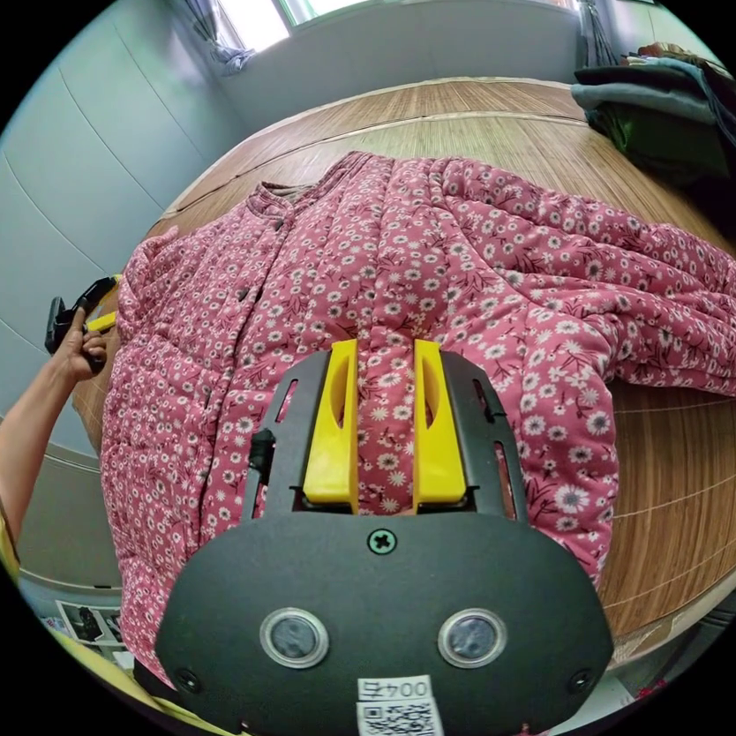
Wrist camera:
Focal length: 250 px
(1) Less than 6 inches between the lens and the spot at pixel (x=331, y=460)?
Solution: yes
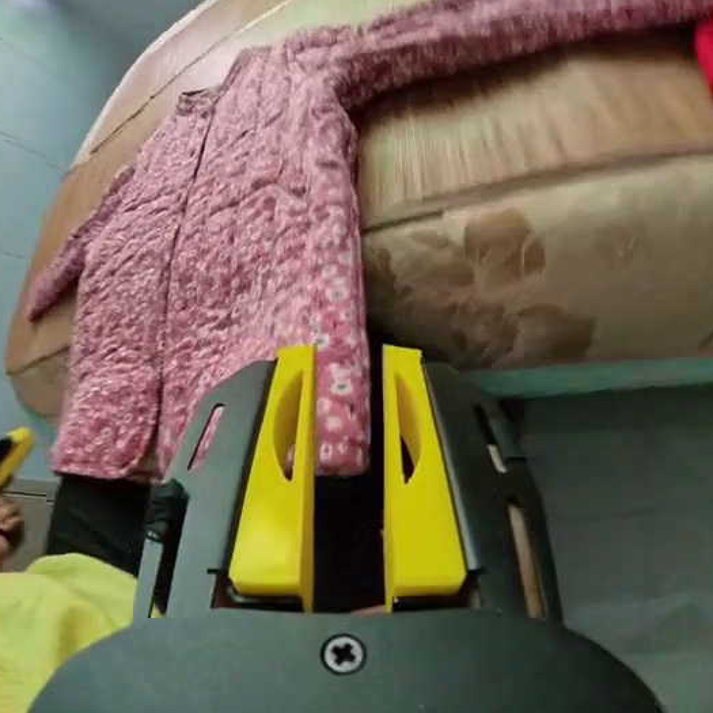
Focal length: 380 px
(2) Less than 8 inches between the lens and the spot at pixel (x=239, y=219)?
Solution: no
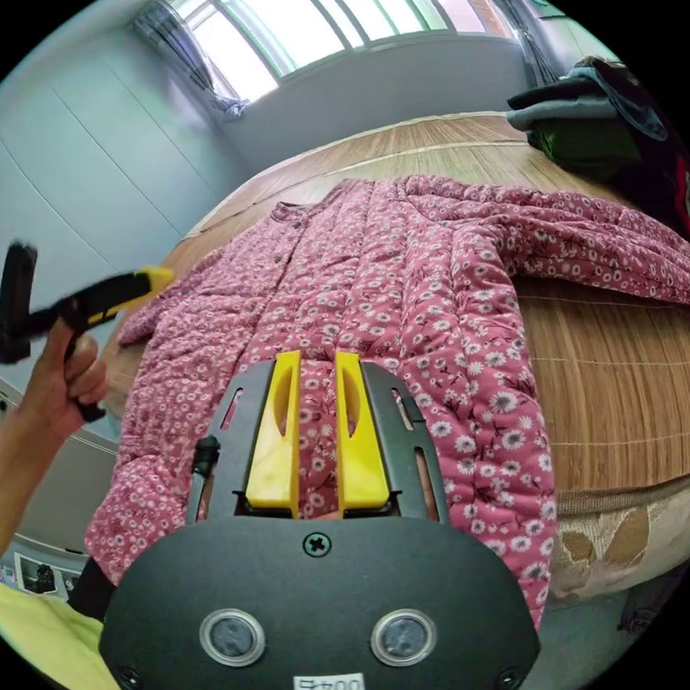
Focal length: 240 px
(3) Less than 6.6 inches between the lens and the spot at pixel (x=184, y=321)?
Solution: no
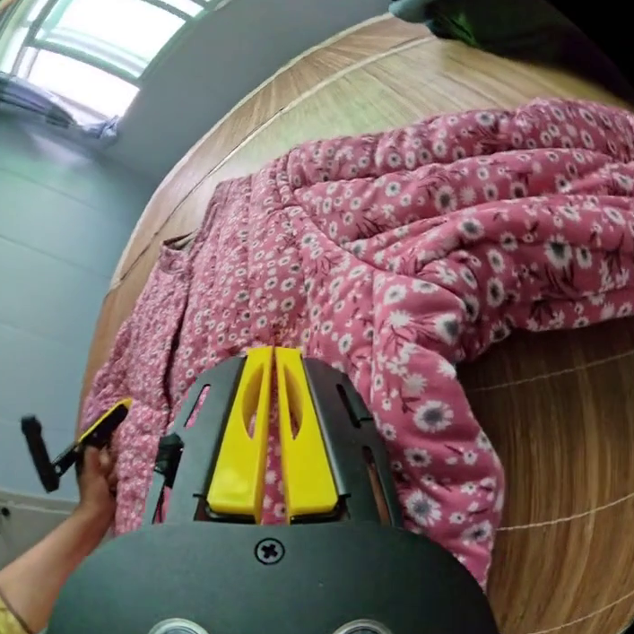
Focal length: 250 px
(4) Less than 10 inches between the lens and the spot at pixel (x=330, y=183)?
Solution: yes
